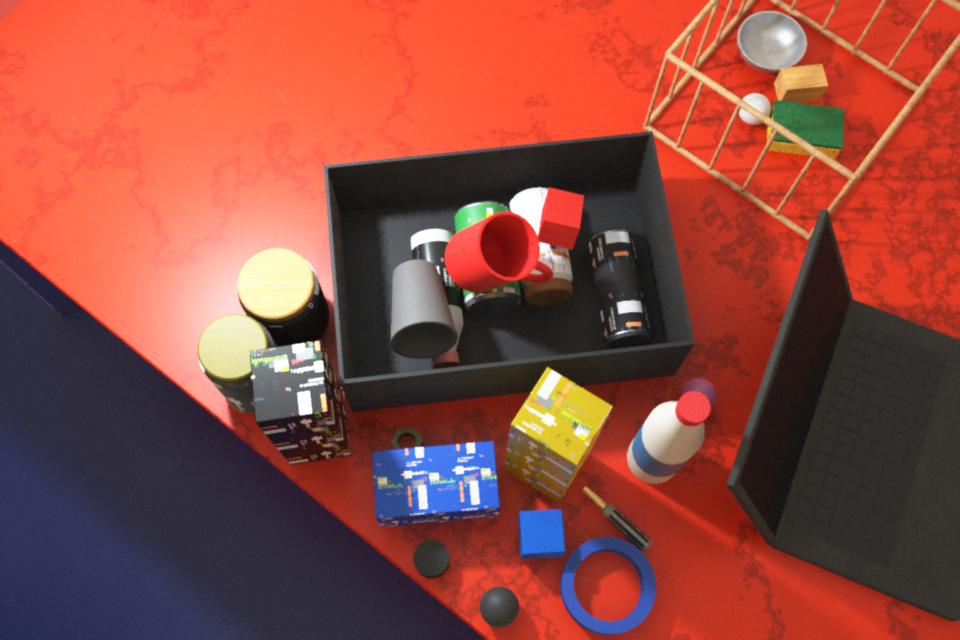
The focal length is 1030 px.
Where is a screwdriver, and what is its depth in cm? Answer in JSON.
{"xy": [620, 521], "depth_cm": 113.7}
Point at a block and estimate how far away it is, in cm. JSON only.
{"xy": [801, 83], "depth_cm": 130.4}
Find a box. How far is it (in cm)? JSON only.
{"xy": [435, 484], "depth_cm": 110.1}
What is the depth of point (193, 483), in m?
1.834
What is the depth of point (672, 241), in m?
1.136
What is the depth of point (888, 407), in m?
1.185
